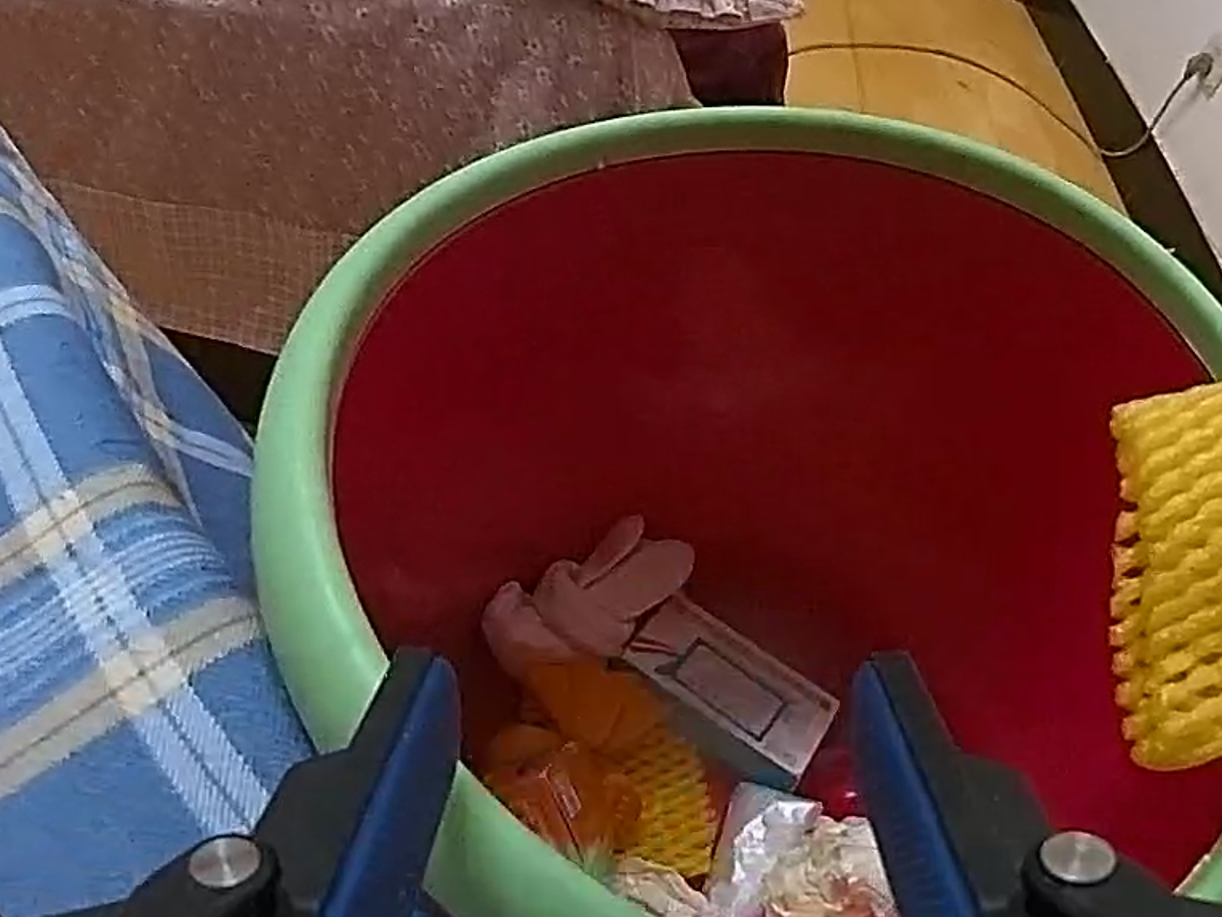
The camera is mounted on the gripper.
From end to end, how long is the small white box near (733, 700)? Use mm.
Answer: Best guess, 89mm.
